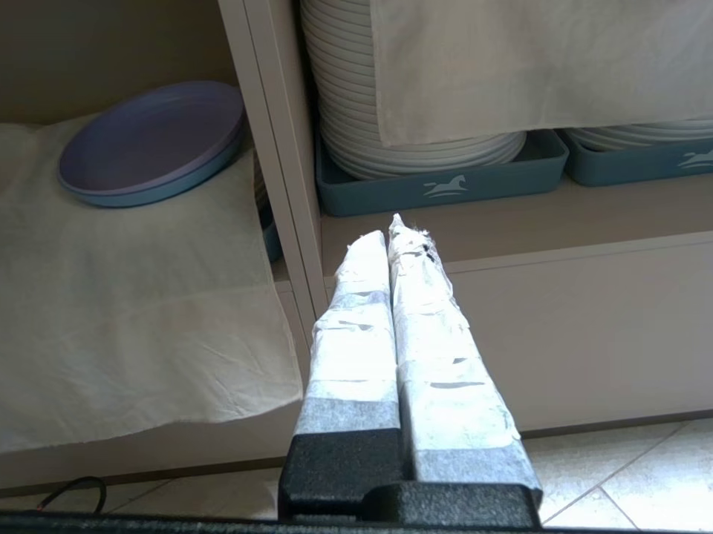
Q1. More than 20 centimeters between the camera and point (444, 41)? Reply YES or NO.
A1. YES

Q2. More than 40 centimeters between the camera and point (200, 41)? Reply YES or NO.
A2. YES

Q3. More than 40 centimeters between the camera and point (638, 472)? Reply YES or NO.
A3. YES

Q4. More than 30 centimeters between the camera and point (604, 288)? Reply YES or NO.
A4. YES

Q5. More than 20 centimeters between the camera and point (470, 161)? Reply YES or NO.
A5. YES

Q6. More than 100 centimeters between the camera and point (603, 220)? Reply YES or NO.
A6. NO

